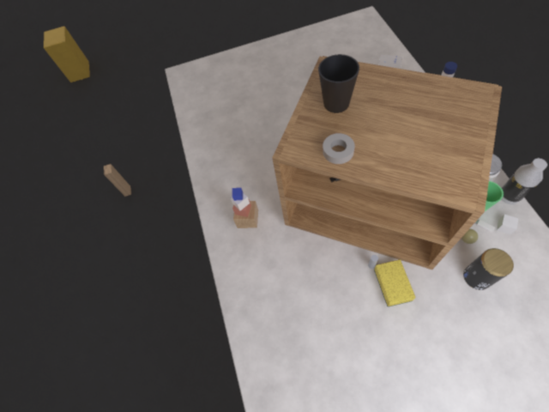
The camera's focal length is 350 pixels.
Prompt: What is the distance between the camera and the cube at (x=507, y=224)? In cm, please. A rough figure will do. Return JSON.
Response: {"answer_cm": 91}

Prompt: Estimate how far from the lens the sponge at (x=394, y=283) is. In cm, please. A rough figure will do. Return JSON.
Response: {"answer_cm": 87}

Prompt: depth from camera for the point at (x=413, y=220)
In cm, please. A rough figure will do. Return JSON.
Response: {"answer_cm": 80}

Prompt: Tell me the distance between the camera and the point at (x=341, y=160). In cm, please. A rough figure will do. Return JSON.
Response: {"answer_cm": 70}

